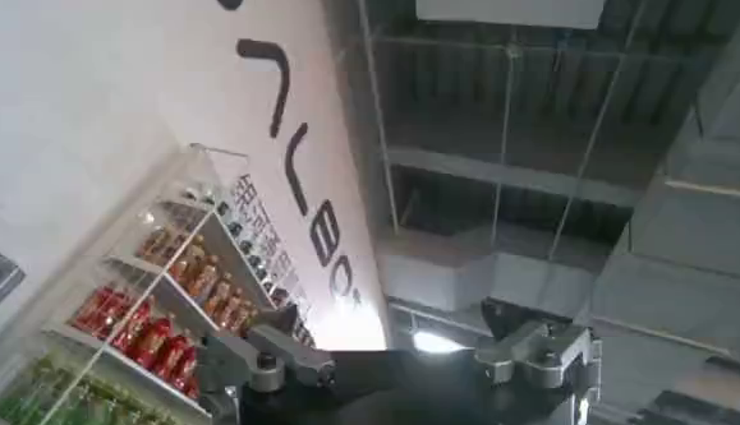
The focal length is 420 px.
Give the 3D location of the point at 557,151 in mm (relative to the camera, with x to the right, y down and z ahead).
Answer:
(1686, -549, 3778)

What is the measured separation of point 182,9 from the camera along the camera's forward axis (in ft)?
6.368

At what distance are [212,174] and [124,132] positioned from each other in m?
0.487

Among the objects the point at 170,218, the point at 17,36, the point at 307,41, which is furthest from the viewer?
the point at 307,41

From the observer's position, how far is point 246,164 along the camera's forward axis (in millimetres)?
2618

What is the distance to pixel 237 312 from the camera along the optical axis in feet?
7.535

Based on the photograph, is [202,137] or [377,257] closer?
[202,137]

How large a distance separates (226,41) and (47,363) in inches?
66.42

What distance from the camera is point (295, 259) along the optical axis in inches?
140.67

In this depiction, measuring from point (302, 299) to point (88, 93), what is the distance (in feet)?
8.513

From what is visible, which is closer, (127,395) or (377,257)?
(127,395)

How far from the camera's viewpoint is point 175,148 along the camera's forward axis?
6.809 ft

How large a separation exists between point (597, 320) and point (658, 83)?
7.954 ft

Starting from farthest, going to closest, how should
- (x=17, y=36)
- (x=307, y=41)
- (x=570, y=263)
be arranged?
(x=570, y=263)
(x=307, y=41)
(x=17, y=36)

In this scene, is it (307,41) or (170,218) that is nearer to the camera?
(170,218)

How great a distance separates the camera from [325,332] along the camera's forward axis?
14.923 feet

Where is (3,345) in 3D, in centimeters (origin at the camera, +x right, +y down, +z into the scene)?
(-132.8, 48.0, 152.5)

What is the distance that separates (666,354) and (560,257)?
4.686 feet

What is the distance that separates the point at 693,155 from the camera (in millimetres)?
2244

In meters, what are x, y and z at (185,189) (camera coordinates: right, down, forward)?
(-0.889, -0.110, 2.042)

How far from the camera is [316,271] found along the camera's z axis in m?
4.002

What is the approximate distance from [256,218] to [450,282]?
299.5cm

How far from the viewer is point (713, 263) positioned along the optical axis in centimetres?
282.3
